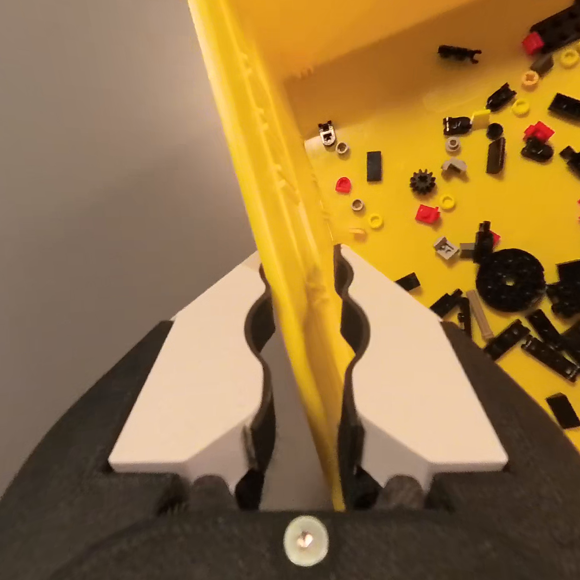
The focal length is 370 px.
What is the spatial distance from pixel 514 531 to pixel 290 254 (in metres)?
0.096

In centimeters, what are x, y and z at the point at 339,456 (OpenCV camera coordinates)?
(1.5, 4.9, 10.9)

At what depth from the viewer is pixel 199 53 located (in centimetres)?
23.3

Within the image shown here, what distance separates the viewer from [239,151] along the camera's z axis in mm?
121

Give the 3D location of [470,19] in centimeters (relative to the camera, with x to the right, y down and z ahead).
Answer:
(9.5, -14.1, 18.9)

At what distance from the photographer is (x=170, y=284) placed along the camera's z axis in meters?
0.233

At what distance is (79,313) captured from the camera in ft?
0.808

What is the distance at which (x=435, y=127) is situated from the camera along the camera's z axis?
0.193m

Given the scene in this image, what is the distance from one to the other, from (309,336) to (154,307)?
5.65 inches

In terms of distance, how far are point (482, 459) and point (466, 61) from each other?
20.4 cm

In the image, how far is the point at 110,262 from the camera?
0.243 meters

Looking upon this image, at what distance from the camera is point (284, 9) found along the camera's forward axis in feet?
0.568

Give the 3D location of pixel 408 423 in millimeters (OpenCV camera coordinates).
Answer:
(23, 25, 69)

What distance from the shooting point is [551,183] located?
0.586ft

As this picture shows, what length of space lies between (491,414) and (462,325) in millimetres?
128

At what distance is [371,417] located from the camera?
0.070 metres
